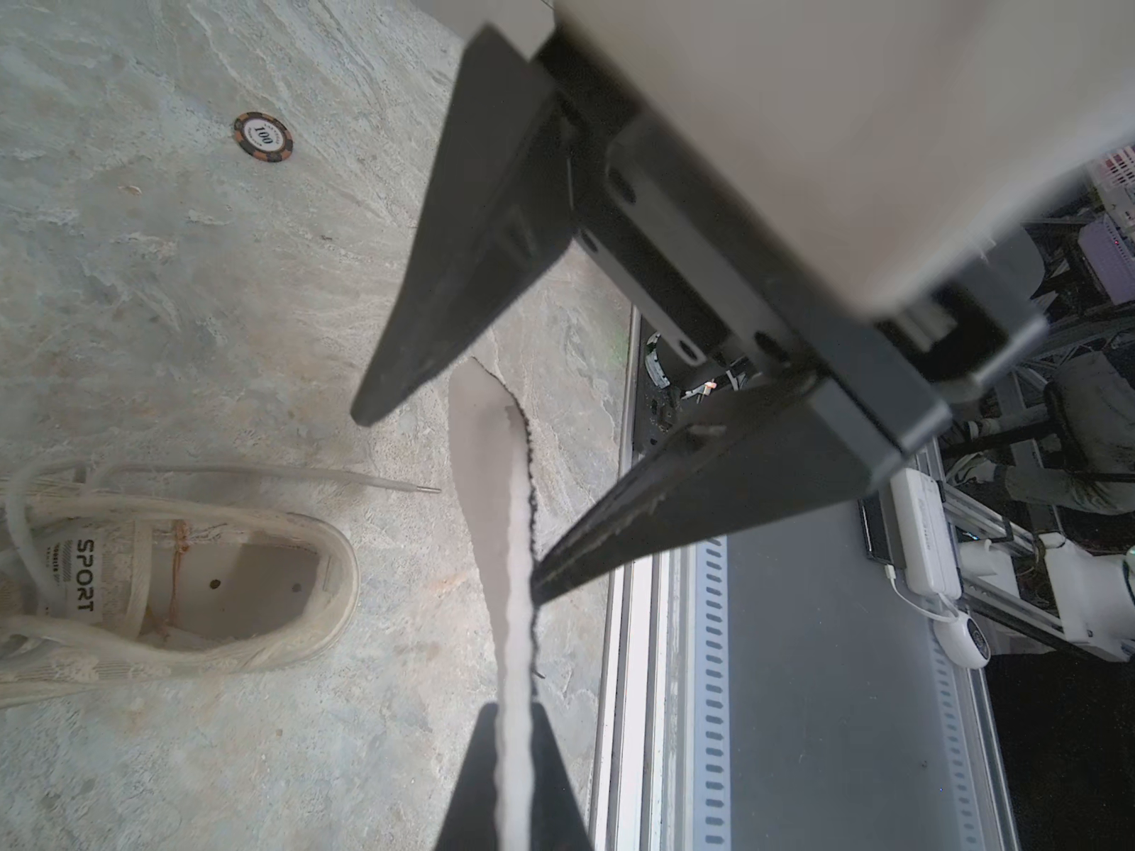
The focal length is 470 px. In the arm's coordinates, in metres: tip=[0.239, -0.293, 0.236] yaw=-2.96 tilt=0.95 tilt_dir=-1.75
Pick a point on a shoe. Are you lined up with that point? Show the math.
Shoe: at (32, 589)
Where the gripper would land, going straight down: (345, 679)
Gap right in the picture ≈ -0.126 m
Gap up in the picture ≈ 0.032 m
Picture right, in the arm's axes = (cos(yaw), sin(yaw)) = (cos(-2.96), sin(-2.96)) = (-0.984, -0.181)
Picture up, in the arm's axes = (-sin(yaw), cos(yaw)) = (0.181, -0.984)
Move = gap right * picture right + gap up * picture up = -0.126 * (-0.984, -0.181) + 0.032 * (0.181, -0.984) = (0.130, -0.009) m
Target = tip + move = (0.239, -0.293) + (0.130, -0.009) = (0.369, -0.302) m
Length of the move = sqrt(0.130^2 + (-0.009)^2) = 0.130 m
Lined up (within 0.02 m)? 0.130 >= 0.02, so no
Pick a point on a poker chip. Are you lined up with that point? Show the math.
Poker chip: at (259, 134)
Where the gripper would land, going straight down: (345, 679)
Gap right in the picture ≈ -0.108 m
Gap up in the picture ≈ 0.348 m
Picture right, in the arm's axes = (cos(yaw), sin(yaw)) = (cos(-2.96), sin(-2.96)) = (-0.984, -0.181)
Picture up, in the arm's axes = (-sin(yaw), cos(yaw)) = (0.181, -0.984)
Move = gap right * picture right + gap up * picture up = -0.108 * (-0.984, -0.181) + 0.348 * (0.181, -0.984) = (0.169, -0.323) m
Target = tip + move = (0.239, -0.293) + (0.169, -0.323) = (0.408, -0.616) m
Length of the move = sqrt(0.169^2 + (-0.323)^2) = 0.365 m
Lined up (within 0.02 m)? 0.365 >= 0.02, so no
